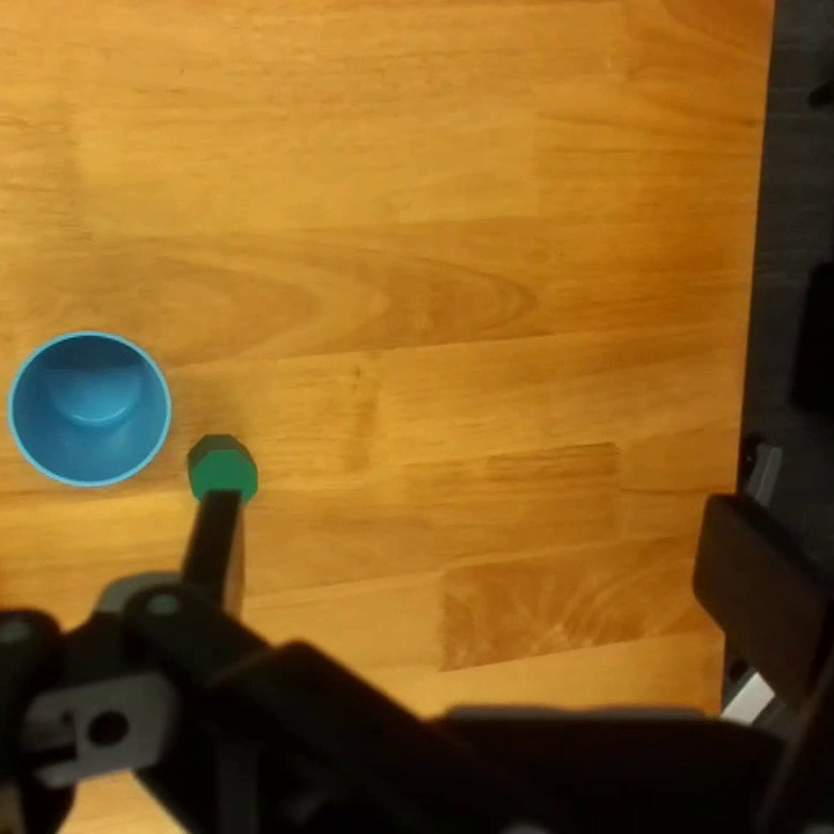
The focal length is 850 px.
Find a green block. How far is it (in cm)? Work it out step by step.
Pixel: (219, 461)
Opposite edges: (188, 467), (256, 467)
Size in pixels = 256 - 188 = 68 px
Physical size ≈ 3.9 cm
Depth = focal length · physical size / size in pixels = 850 · 3.9 / 68 = 48.8 cm
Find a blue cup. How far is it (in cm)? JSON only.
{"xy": [90, 395], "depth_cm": 49.4}
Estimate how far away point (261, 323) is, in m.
0.507
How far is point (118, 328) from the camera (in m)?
0.490
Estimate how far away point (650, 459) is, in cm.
58.6
